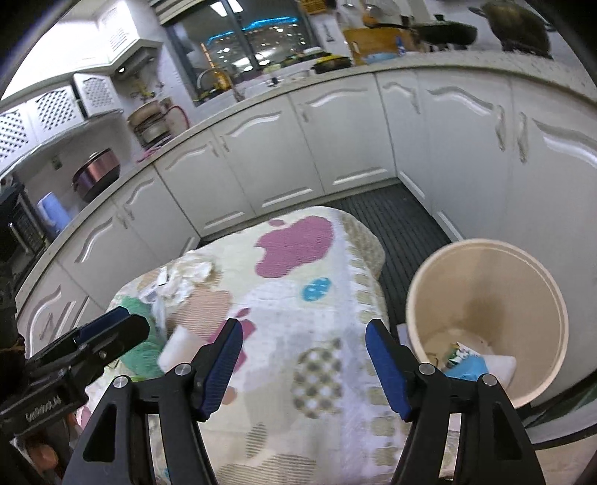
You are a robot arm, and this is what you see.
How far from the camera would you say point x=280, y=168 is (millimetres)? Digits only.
1243
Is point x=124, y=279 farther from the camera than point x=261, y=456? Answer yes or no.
Yes
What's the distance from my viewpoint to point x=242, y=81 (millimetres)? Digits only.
1295
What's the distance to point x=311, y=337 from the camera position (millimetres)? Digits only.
220
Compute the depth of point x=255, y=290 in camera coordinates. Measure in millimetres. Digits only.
299
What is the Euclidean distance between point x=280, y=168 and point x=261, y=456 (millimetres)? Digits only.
1316
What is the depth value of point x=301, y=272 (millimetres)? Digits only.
289
